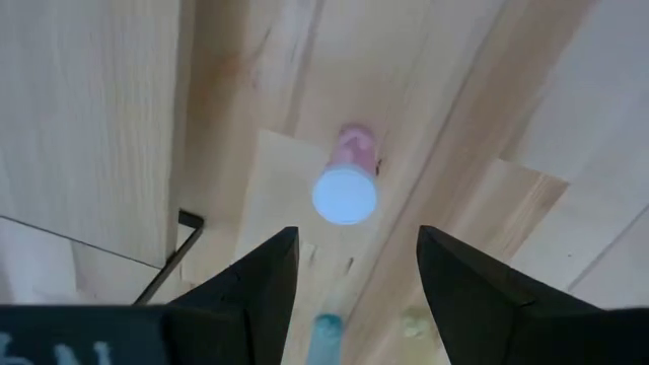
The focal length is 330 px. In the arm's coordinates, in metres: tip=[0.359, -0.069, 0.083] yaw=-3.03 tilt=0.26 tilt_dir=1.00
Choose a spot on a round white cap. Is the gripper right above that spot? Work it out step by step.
Round white cap: pixel (346, 188)
Going straight down, the gripper lands at: (366, 201)
Gap right in the picture ≈ -0.008 m
Gap up in the picture ≈ 0.005 m
Picture right, in the arm's axes = (cos(yaw), sin(yaw)) = (cos(-3.03), sin(-3.03)) = (-0.994, -0.111)
Picture up, in the arm's axes = (-sin(yaw), cos(yaw)) = (0.111, -0.994)
Move = gap right × picture right + gap up × picture up = -0.008 × (-0.994, -0.111) + 0.005 × (0.111, -0.994) = (0.009, -0.004) m
Goal = tip + move = (0.359, -0.069) + (0.009, -0.004) = (0.368, -0.073) m
Length of the move = √(0.009² + (-0.004)²) = 0.010 m
Lined up (within 0.02 m)? 0.010 < 0.02, so yes
